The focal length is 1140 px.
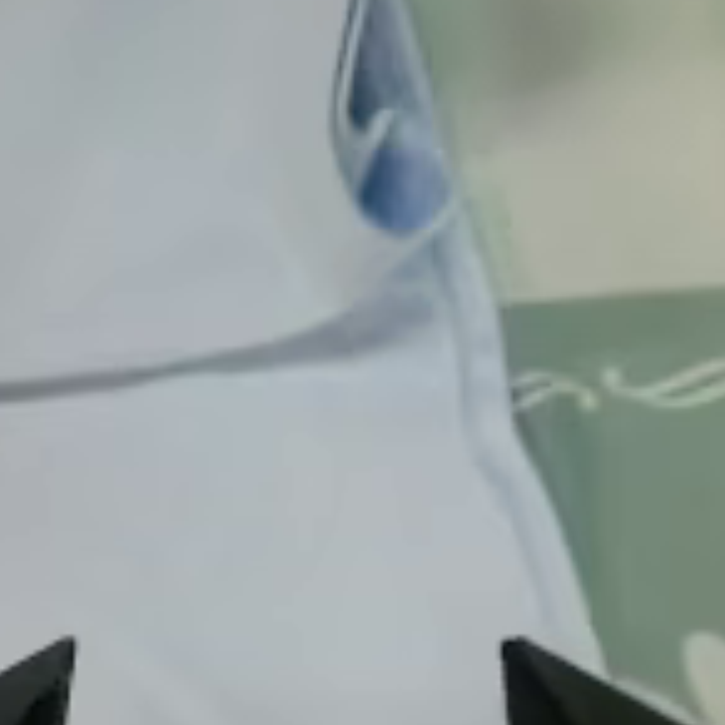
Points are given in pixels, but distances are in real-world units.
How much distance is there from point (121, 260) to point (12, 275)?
0.03 m

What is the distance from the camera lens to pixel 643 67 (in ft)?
0.68

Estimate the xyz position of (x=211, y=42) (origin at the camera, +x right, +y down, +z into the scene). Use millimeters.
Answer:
(-31, -65, 235)

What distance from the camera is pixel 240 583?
0.30 m

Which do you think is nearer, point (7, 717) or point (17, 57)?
point (7, 717)

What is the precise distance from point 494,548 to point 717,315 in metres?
0.08

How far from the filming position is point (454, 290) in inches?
9.41

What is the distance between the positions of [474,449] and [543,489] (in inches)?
0.68

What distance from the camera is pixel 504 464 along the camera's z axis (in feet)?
0.83

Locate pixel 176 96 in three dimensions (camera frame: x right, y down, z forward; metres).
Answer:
(-0.039, -0.056, 0.243)

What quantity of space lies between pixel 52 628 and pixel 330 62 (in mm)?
199

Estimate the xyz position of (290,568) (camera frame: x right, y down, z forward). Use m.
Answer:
(-0.019, 0.053, 0.291)

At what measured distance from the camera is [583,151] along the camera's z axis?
0.712 feet

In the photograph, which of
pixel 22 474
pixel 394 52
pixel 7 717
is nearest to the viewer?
pixel 7 717

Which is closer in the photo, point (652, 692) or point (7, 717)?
point (7, 717)

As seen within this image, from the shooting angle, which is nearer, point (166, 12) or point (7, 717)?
point (7, 717)

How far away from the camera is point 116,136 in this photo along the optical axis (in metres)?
0.25

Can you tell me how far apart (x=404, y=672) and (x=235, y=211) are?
12.6 cm

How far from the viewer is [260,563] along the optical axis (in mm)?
294

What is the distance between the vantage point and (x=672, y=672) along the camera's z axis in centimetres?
25.8

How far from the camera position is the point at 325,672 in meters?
0.30

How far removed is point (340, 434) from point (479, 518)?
3.7cm

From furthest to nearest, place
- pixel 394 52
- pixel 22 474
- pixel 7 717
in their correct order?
pixel 22 474 > pixel 394 52 > pixel 7 717
